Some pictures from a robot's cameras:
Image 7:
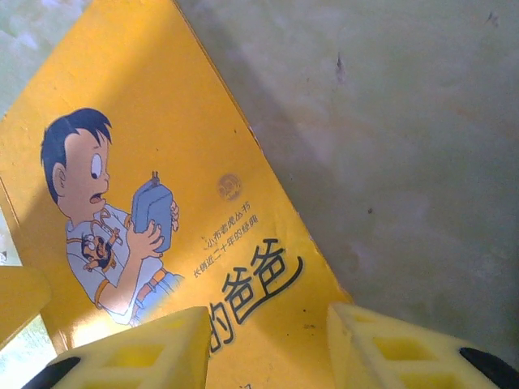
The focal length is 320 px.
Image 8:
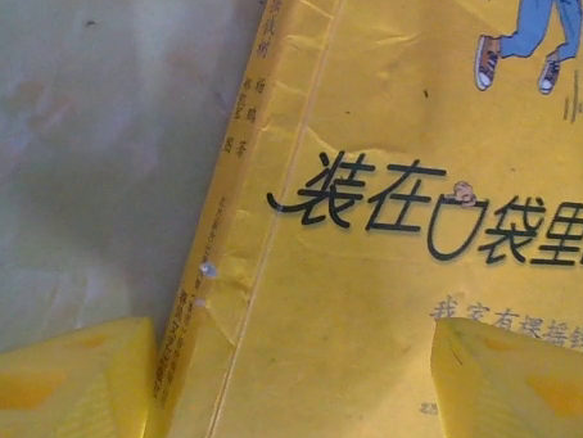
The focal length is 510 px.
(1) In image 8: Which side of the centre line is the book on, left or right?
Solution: right
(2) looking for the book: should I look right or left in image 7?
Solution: left
